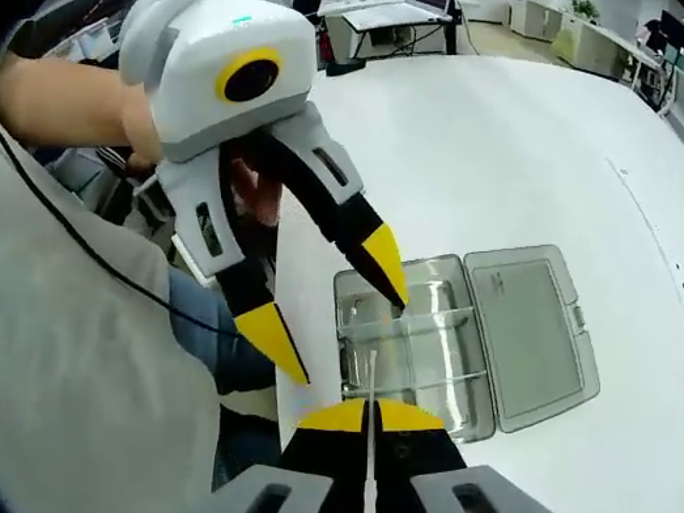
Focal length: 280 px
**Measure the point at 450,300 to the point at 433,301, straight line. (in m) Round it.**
Roughly 0.02 meters

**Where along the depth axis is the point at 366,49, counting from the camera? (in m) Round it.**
Roughly 2.08 meters

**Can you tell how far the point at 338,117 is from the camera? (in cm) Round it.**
Roughly 46 centimeters

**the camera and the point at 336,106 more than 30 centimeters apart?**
Yes

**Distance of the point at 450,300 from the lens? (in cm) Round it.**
Roughly 26 centimeters

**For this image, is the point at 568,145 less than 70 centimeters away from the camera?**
Yes

